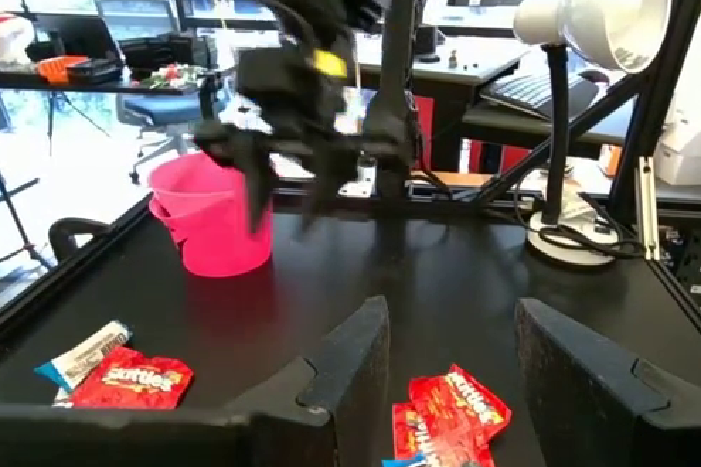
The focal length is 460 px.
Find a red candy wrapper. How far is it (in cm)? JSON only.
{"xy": [135, 381], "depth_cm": 39.1}
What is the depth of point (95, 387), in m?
0.38
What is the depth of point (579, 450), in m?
0.07
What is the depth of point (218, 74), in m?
2.03
